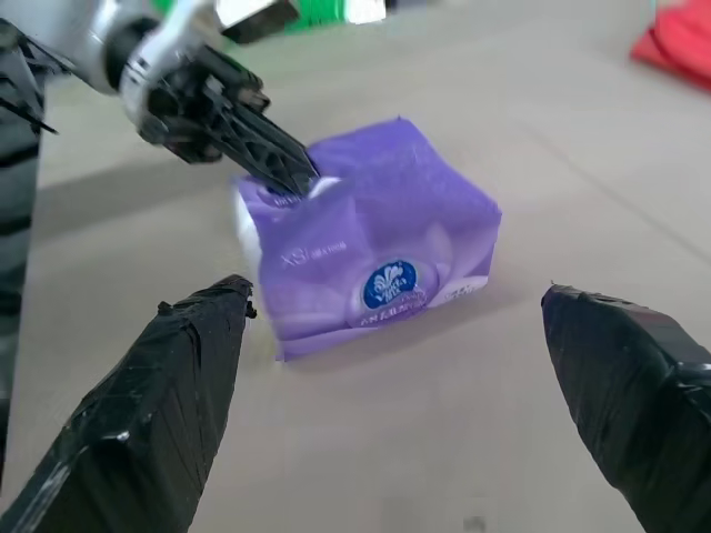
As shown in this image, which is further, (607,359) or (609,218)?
(609,218)

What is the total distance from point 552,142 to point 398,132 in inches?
6.02

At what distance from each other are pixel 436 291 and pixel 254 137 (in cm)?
11.9

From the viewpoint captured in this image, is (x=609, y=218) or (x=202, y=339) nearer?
(x=202, y=339)

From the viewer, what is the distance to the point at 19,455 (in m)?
0.19

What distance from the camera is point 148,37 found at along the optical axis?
236 millimetres

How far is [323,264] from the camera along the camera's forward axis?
0.18 m

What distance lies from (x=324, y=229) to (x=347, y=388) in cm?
7.1

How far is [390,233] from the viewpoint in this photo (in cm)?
18.6

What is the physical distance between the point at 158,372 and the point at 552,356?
0.263 feet

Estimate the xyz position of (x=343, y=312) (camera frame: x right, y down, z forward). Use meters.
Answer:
(-0.003, 0.020, 0.194)

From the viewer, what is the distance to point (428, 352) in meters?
0.20

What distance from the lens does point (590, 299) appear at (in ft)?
0.27

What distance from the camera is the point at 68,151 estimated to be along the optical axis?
0.37 m

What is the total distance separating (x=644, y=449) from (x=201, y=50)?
0.24 m

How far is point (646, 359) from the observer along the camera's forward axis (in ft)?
0.21

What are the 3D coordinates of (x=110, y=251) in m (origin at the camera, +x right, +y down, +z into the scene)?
(-0.151, -0.010, 0.275)

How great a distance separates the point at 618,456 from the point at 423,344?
136 millimetres

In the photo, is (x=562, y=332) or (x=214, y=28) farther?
(x=214, y=28)

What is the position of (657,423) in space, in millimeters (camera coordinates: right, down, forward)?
(45, 23, 63)

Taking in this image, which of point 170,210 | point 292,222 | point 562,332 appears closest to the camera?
point 562,332

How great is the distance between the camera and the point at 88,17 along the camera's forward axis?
236 millimetres

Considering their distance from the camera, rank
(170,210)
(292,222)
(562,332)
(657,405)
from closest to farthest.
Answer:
(657,405)
(562,332)
(292,222)
(170,210)
